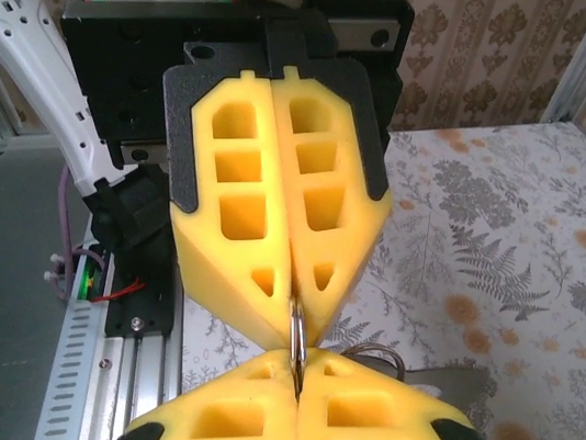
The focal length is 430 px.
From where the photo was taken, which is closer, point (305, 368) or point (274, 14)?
point (305, 368)

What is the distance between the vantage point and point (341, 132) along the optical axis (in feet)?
0.35

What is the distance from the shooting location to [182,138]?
0.10 m

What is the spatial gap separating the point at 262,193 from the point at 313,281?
2.2 centimetres

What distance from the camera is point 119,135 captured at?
13.6 centimetres

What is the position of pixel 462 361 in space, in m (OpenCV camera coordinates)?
(0.181, 0.151, 0.461)

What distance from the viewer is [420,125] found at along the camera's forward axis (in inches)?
33.08

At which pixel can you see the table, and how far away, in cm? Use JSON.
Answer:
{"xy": [507, 222], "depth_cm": 60.6}

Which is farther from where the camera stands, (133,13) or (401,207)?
(401,207)

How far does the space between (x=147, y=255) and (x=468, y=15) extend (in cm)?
62.2

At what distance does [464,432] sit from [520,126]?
841 mm

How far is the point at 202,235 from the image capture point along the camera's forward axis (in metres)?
0.09

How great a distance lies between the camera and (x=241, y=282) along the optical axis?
9.1 centimetres

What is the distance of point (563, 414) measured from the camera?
0.42 metres

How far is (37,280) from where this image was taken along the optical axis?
50.8 centimetres

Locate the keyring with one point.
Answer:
(295, 339)

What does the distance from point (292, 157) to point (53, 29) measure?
1.274 feet

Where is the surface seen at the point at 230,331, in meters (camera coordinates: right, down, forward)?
(-0.068, 0.123, 0.474)

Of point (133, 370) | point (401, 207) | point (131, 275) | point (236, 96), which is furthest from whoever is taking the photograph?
point (401, 207)
